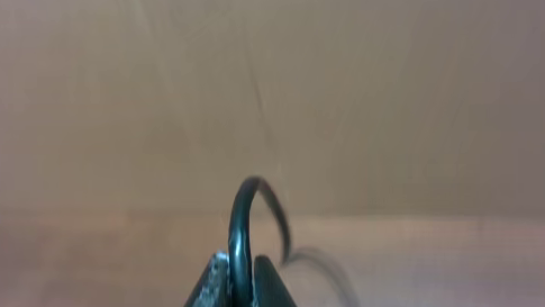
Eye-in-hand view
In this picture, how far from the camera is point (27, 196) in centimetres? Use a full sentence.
In this image, the depth of point (27, 196) is roughly 86 cm.

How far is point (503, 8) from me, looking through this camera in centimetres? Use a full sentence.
Relative to the camera, point (503, 8) sits at a depth of 41 cm.

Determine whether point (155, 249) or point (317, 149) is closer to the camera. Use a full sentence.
In this photo, of point (155, 249) and point (317, 149), the one closer to the camera is point (317, 149).

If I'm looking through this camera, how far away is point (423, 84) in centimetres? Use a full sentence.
The depth of point (423, 84) is 50 cm.

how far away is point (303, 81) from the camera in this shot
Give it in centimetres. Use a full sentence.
Along the camera's viewing axis, point (303, 81) is 52 cm out.

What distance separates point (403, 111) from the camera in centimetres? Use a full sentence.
The image puts point (403, 111) at a depth of 53 cm.

